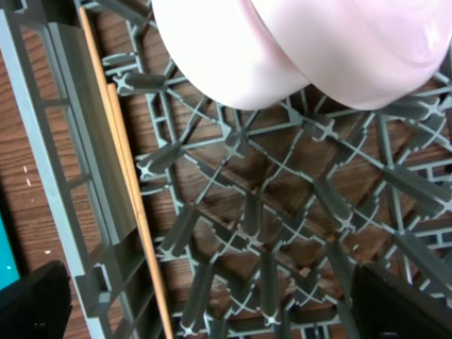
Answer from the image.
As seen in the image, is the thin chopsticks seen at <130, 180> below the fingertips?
No.
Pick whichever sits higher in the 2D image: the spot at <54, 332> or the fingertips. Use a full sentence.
The fingertips are higher in the 2D image.
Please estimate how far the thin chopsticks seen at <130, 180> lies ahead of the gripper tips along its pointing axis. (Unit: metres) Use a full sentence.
Counting only the direction the gripper points, the thin chopsticks seen at <130, 180> is ahead of the jaw tips by 0.168 m.
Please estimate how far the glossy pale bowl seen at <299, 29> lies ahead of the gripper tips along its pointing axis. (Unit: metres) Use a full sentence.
Counting only the direction the gripper points, the glossy pale bowl seen at <299, 29> is ahead of the jaw tips by 0.058 m.
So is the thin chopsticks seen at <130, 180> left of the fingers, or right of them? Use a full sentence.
To reach the thin chopsticks seen at <130, 180>, the hand has to go left.
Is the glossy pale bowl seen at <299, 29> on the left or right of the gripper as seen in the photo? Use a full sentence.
Horizontally, the glossy pale bowl seen at <299, 29> is offset from the gripper to the right.
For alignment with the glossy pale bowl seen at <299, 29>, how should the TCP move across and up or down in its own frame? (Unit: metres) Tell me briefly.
You'd move 0.031 m right and 0.061 m up.
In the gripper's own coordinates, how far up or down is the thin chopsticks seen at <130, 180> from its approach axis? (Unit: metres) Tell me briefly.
It's 0.060 m down.
